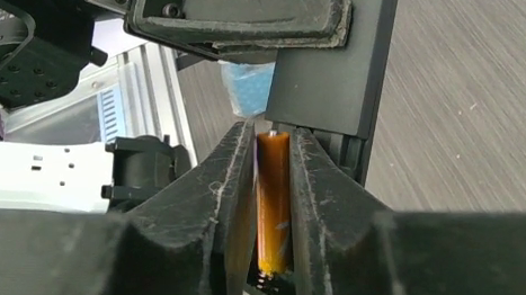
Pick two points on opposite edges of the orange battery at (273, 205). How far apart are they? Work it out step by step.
True span ≈ 4.2 cm
Endpoints: (272, 131), (274, 274)
Apparent span = √((274 - 272)² + (274 - 131)²) = 143 px
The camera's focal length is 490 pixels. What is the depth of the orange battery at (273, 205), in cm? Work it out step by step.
Depth = focal length × true span / apparent span = 490 × 4.2 / 143 = 14.4 cm
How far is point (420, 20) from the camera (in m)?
0.659
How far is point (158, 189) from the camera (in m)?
0.462
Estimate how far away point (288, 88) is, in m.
0.158
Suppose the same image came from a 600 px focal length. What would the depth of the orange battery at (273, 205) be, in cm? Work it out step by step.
Depth = focal length × true span / apparent span = 600 × 4.2 / 143 = 17.6 cm
